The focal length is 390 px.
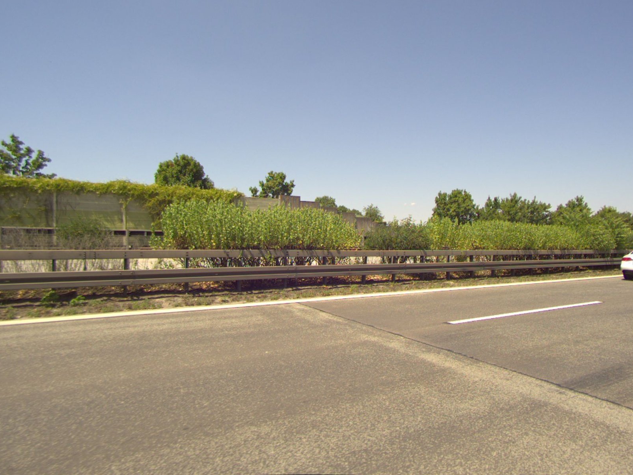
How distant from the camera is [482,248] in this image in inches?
596

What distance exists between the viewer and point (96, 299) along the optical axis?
8.07 m

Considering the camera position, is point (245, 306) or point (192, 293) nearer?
point (245, 306)

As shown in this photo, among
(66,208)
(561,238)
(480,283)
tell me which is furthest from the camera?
(66,208)

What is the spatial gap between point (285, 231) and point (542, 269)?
13.3 metres

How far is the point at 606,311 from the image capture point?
8457 mm

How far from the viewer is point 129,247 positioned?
1031 cm

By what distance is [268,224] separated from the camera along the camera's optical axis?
10537 mm

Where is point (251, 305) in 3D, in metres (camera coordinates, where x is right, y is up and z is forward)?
(-1.45, -1.45, 8.58)

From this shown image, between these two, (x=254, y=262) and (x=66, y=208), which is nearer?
(x=254, y=262)

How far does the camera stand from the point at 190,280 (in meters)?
8.91

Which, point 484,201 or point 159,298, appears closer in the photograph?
point 159,298

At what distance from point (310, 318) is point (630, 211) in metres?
86.0

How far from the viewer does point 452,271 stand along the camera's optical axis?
15.1 m

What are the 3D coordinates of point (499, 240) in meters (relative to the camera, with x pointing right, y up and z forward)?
(7.45, -0.13, 15.97)

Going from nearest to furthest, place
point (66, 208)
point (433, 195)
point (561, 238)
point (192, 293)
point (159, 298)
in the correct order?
point (159, 298), point (192, 293), point (561, 238), point (66, 208), point (433, 195)

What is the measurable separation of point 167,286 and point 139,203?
66.3ft

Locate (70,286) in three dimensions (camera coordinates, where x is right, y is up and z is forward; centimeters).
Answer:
(-488, -94, 765)

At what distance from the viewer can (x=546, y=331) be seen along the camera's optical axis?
21.5 feet

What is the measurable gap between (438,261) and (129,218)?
22.0 m

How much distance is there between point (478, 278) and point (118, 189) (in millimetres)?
23346

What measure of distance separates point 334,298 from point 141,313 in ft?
14.6

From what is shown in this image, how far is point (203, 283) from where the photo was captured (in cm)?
986
